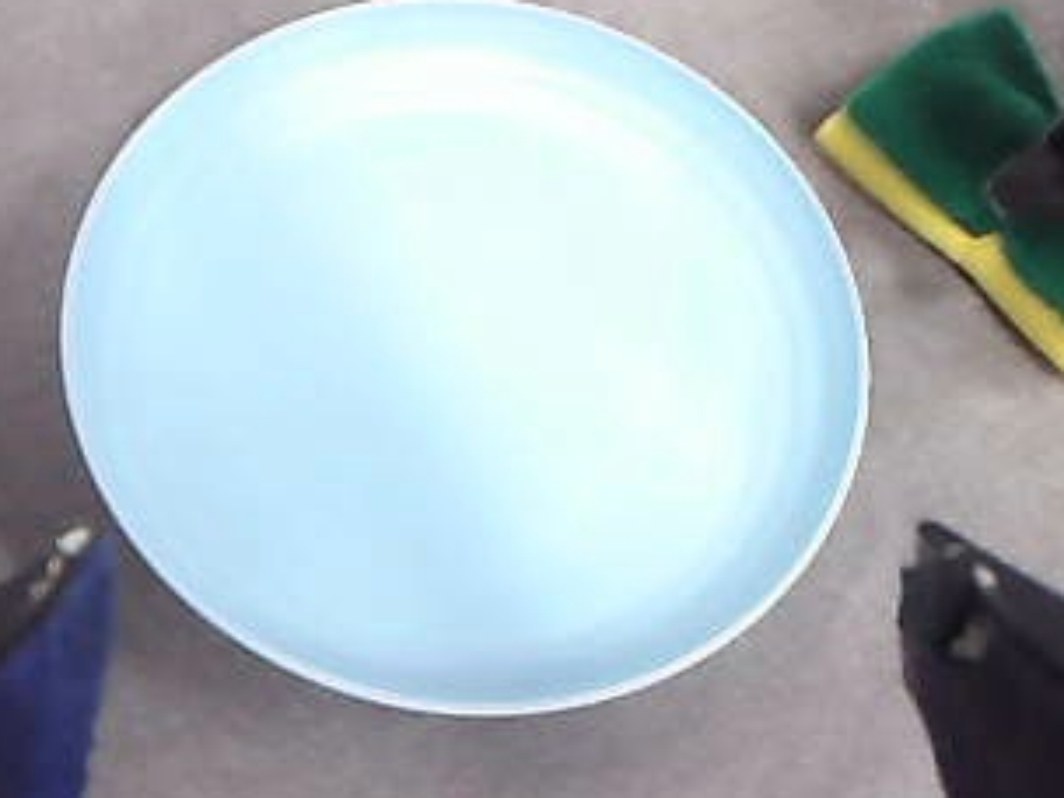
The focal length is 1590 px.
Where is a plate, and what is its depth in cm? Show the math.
Pixel: (463, 327)
Opposite edges: (64, 355), (866, 355)
Size in pixels = 866 - 64 = 802 px
Real size ~ 20.3 cm
Distance = focal length * real size / size in pixels = 1590 * 20.3 / 802 = 40.2 cm
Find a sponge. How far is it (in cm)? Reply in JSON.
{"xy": [929, 127], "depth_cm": 44.7}
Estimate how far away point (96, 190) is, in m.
0.435
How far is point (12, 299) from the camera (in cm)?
41.4
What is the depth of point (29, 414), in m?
0.398
